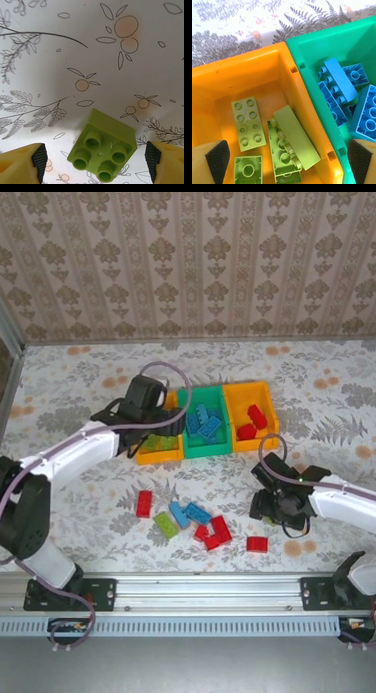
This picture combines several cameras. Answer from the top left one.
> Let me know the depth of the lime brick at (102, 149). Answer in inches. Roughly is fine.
roughly 3in
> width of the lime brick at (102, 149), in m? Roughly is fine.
roughly 0.03m
